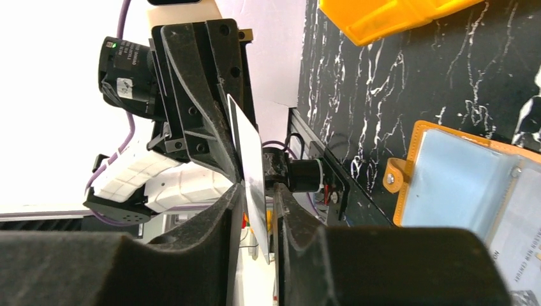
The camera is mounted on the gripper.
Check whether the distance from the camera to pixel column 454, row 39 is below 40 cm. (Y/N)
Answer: Y.
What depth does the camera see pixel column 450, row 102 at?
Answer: 22.5 cm.
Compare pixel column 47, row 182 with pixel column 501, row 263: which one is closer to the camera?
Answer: Pixel column 501, row 263.
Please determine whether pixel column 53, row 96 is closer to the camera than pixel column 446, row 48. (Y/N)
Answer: N.
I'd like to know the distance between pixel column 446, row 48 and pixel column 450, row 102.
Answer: 4.6 cm.
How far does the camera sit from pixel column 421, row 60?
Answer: 25.8 cm.
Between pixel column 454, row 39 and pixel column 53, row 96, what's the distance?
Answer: 82.4 cm.
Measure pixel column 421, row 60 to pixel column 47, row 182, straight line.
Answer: 93.3 cm.
